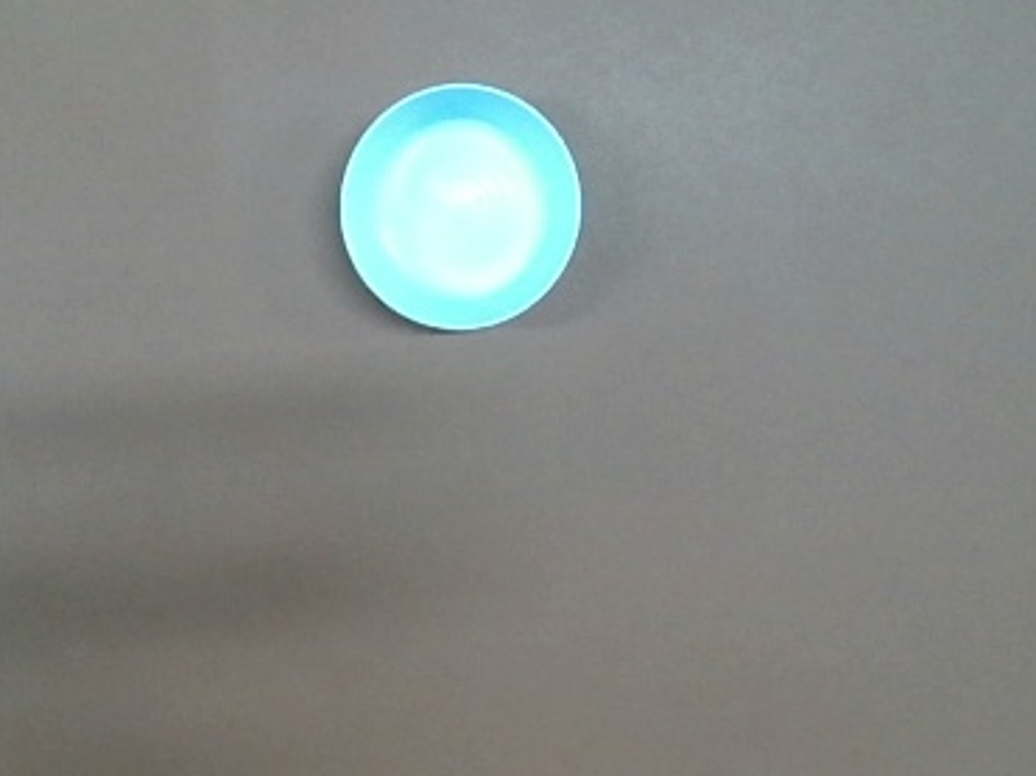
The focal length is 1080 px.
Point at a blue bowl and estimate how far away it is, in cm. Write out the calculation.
Position in the image: (462, 207)
Endpoints: (460, 85), (460, 330)
Span in pixels = 330 − 85 = 245 px
True span ≈ 12.5 cm
Distance from the camera = focal length × true span / span in pixels = 1080 × 12.5 / 245 = 55.1 cm
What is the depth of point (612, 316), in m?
0.591
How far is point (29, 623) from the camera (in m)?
0.624
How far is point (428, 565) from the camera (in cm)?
61.7
